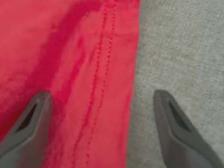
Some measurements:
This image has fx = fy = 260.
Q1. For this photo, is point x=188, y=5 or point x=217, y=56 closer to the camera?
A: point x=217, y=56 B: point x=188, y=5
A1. A

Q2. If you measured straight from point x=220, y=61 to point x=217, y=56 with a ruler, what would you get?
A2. 0.4cm

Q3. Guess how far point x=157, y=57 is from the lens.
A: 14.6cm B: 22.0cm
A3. A

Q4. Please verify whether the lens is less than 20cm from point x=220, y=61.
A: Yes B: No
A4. A

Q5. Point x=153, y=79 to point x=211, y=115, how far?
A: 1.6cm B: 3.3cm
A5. B

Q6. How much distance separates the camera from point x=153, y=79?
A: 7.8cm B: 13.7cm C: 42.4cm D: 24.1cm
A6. B

